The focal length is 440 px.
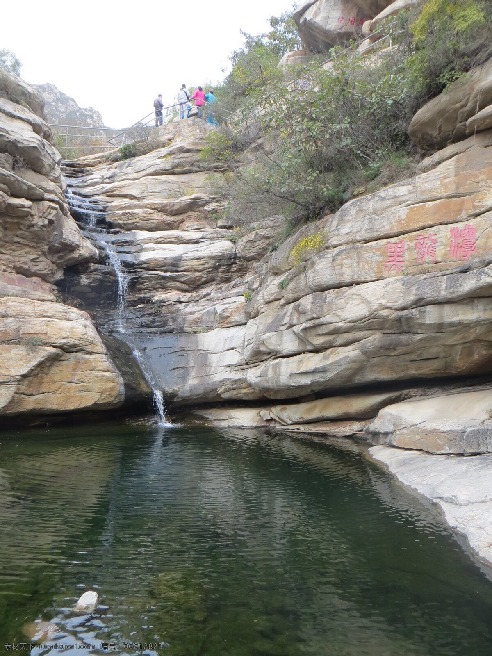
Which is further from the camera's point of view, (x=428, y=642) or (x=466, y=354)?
(x=466, y=354)

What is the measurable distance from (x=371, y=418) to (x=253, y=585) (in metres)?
8.62

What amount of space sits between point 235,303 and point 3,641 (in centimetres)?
1313

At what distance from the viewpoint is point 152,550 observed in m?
5.64

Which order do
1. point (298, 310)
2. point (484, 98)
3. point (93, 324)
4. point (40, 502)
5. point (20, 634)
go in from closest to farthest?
point (20, 634) → point (40, 502) → point (484, 98) → point (298, 310) → point (93, 324)

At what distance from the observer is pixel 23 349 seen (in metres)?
12.4

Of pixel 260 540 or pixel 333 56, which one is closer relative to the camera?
pixel 260 540

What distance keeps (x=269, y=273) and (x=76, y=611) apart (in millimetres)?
12310

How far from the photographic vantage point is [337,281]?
1181 centimetres

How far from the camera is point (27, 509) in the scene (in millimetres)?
6770

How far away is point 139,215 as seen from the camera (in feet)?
65.9

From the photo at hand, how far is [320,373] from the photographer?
12227 mm

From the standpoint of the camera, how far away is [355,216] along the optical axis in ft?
39.6

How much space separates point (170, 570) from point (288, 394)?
8.80 metres

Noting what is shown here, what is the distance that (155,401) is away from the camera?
50.0ft

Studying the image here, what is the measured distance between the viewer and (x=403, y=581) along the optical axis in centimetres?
495

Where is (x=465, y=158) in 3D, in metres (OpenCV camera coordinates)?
(5.17, -3.99, 10.38)

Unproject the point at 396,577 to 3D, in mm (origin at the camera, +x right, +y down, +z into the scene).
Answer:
(1729, 2867, 5059)

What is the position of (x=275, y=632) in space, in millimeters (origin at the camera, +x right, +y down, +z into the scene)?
(270, 2800, 4043)

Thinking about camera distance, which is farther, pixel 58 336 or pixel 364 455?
pixel 58 336

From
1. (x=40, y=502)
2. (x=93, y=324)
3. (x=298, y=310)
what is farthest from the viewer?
(x=93, y=324)

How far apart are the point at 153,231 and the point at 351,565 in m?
17.0

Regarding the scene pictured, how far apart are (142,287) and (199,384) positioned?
5352 millimetres
